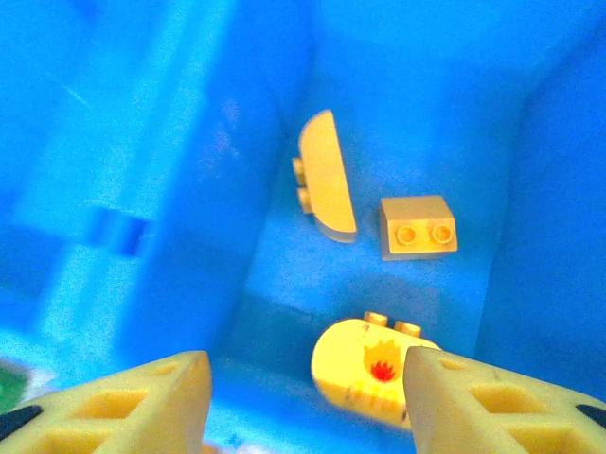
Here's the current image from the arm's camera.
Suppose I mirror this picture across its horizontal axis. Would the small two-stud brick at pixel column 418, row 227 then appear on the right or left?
Right
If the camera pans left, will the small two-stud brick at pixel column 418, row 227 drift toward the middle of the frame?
No
